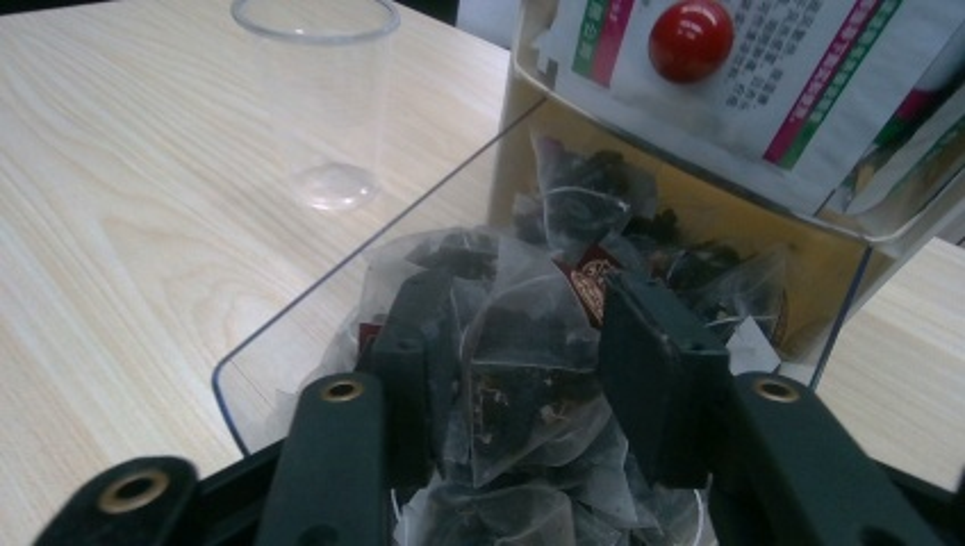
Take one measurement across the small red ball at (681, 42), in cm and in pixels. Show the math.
Physical size ≈ 1.7 cm
Endpoints: (649, 42), (731, 42)
Apparent size = 731 − 649 = 82 px
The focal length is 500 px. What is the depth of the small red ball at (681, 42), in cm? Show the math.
Distance = focal length × physical size / apparent size = 500 × 1.7 / 82 = 10.4 cm
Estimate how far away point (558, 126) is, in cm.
17.8
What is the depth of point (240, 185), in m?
0.272
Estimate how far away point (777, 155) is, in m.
0.118
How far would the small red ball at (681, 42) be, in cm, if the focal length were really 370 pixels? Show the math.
Distance = focal length × physical size / apparent size = 370 × 1.7 / 82 = 7.7 cm
